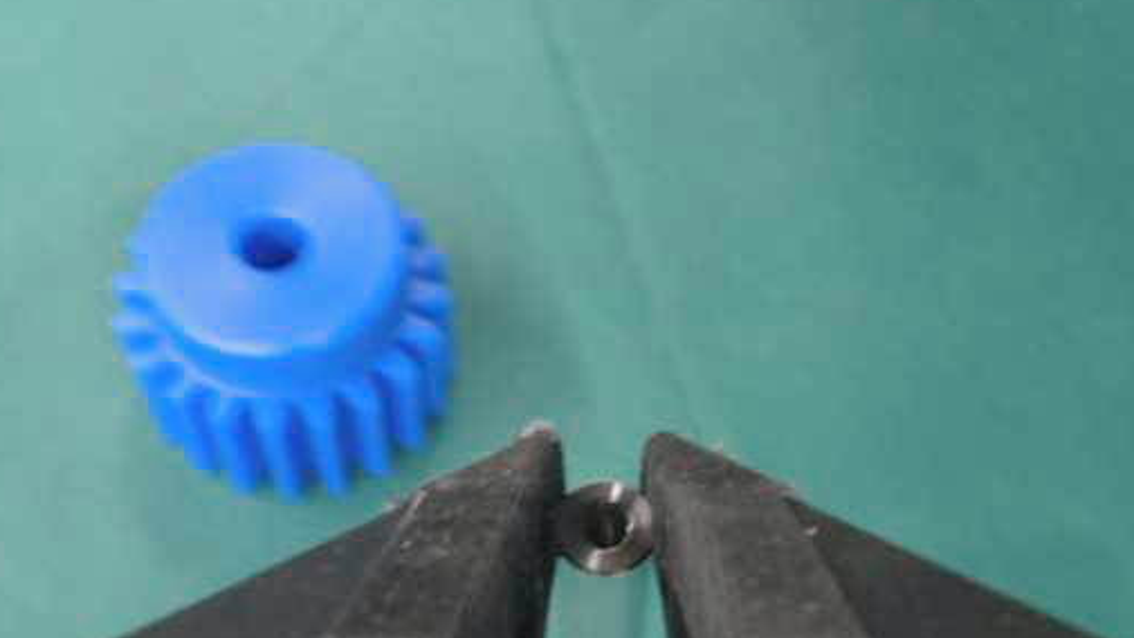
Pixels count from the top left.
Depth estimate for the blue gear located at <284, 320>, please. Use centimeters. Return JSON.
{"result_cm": 26.9}
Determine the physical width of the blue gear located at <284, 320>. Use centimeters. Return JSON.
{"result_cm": 6.4}
